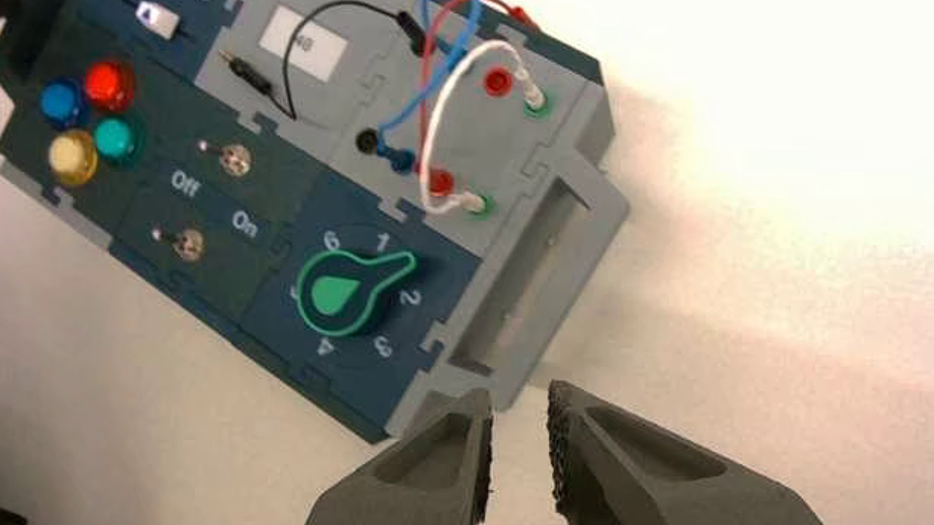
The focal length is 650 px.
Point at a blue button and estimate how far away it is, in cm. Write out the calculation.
Location: (63, 104)
Opposite edges: (53, 82), (72, 127)
Size in the image = sqrt((72 - 53)^2 + (127 - 82)^2) = 49 px
Real size: about 2.7 cm
Distance = focal length * real size / size in the image = 650 * 2.7 / 49 = 35.8 cm
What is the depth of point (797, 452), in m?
0.350
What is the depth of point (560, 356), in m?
0.386
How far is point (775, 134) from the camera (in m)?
0.360
